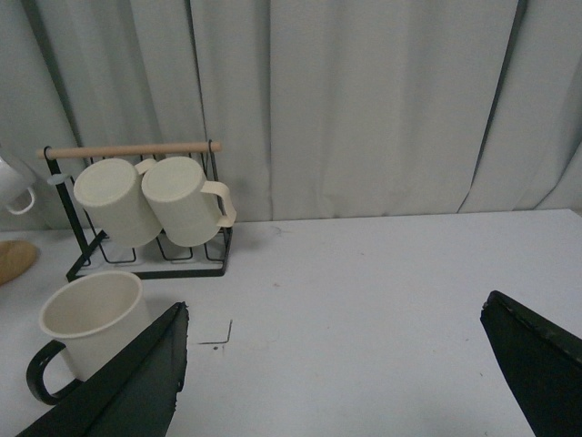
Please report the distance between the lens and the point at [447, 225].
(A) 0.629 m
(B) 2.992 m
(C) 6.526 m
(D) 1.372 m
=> A
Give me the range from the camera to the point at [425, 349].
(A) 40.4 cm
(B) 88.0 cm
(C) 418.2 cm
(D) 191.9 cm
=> A
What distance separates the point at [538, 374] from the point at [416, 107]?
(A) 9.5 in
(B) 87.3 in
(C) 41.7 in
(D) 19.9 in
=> D
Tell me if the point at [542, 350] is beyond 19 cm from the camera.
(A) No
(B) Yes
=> A
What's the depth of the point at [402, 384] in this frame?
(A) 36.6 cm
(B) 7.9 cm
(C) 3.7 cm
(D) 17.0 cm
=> A
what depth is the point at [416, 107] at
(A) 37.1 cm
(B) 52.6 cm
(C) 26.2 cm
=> B
